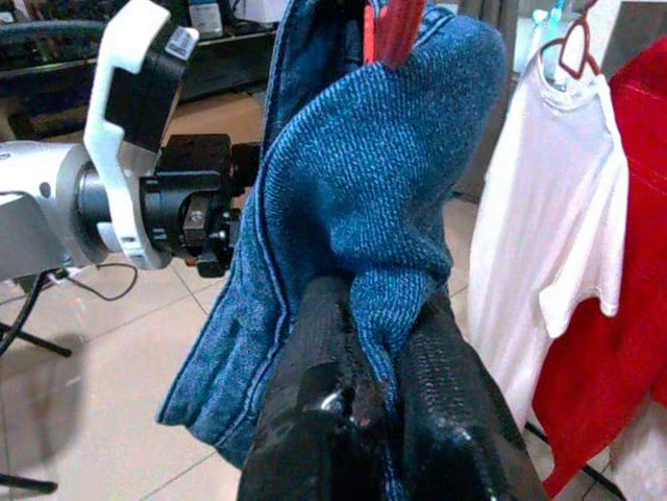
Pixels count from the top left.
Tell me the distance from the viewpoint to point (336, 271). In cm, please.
About 8.6 cm.
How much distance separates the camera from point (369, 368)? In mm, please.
Maybe 61 mm.
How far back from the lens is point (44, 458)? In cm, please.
Depth: 93.3 cm.
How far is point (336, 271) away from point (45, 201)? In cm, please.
Close to 16.2 cm.
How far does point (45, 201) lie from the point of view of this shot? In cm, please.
Its depth is about 18.3 cm.
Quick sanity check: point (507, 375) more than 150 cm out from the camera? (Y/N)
N
